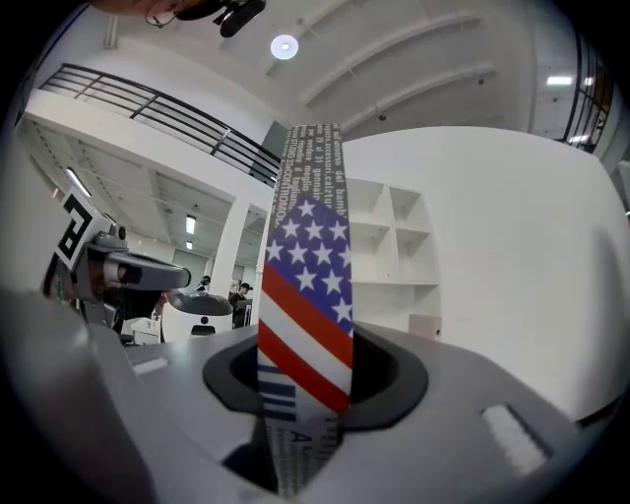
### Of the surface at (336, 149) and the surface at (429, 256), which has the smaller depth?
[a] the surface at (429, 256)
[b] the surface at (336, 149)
[b] the surface at (336, 149)

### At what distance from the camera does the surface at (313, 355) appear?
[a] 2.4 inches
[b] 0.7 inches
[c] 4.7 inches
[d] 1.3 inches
[a] 2.4 inches

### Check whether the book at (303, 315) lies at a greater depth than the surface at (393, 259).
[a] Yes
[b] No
[b] No

